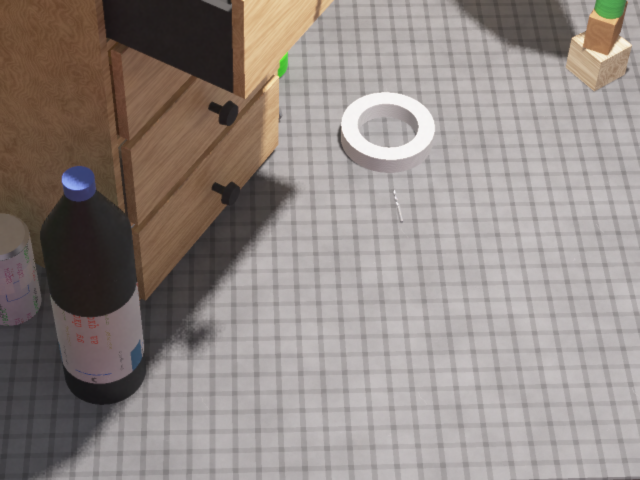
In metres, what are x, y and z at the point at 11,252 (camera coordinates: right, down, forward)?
(-0.324, 0.013, 1.570)

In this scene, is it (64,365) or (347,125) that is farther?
(347,125)

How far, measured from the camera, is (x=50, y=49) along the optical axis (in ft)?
4.636

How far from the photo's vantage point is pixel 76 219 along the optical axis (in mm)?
1398

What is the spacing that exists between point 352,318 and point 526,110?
1.324ft

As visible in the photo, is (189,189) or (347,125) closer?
(189,189)

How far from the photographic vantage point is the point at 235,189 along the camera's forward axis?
169.3 centimetres

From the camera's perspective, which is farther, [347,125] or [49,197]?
[347,125]

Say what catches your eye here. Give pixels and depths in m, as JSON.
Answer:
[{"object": "cube", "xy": [597, 63], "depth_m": 1.890}]

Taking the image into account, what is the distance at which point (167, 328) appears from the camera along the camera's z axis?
1.662 metres

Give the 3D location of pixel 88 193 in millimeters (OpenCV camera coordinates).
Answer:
(-214, -43, 1385)

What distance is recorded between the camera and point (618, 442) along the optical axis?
1583 mm

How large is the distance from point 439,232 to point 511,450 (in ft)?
1.000

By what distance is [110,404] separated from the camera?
159.6 centimetres

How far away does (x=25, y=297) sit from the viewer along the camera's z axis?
1629 mm

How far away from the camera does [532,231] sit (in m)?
1.769

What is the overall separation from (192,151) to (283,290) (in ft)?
0.656

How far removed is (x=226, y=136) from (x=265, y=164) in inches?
5.99
